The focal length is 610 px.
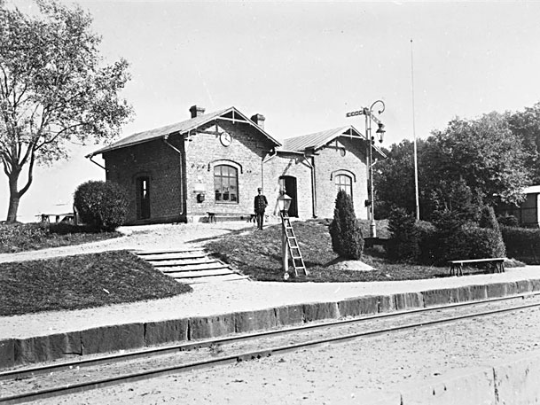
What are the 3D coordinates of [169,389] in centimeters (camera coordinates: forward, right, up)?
(586, -96, -180)

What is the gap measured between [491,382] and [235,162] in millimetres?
24322

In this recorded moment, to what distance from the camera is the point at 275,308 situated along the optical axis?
10781 mm

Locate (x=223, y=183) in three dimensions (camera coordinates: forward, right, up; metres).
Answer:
(28.41, -2.15, 0.87)

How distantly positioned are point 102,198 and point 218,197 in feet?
24.5

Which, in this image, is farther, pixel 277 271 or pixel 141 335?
pixel 277 271

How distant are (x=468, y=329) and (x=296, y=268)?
8.45 meters

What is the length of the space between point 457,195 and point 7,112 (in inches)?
648

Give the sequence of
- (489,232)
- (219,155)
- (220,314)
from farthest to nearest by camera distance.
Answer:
(219,155) → (489,232) → (220,314)

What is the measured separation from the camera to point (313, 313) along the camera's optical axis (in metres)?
11.3

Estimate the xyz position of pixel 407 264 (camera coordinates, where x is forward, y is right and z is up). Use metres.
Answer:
(21.34, 4.81, -2.17)

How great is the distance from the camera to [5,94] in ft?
65.0

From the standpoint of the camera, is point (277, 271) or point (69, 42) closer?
point (277, 271)

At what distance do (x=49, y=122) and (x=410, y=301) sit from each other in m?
15.8

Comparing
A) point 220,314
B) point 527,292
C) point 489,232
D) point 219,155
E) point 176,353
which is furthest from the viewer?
point 219,155

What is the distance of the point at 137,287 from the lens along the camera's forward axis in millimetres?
13651

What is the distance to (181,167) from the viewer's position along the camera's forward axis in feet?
88.4

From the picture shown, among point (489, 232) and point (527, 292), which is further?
point (489, 232)

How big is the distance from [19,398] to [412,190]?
38502mm

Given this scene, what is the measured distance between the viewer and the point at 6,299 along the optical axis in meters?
11.5

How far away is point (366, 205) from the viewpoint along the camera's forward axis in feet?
91.6

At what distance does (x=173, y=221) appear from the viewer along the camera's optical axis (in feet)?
88.7

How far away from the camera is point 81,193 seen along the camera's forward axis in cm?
2140
